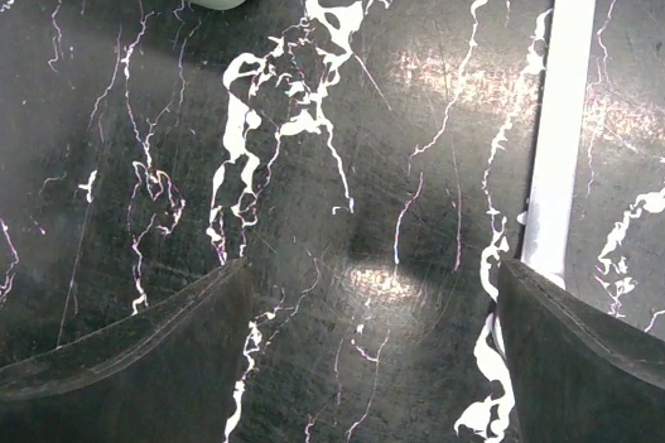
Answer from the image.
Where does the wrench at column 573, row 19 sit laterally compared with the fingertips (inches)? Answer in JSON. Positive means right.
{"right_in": 3.7}
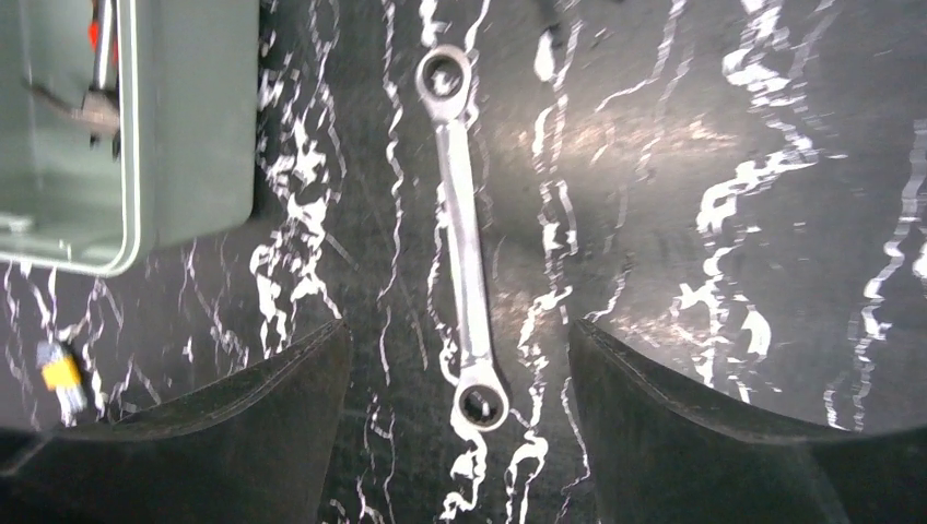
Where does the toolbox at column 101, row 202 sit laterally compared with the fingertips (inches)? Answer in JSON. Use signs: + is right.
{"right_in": -10.2}
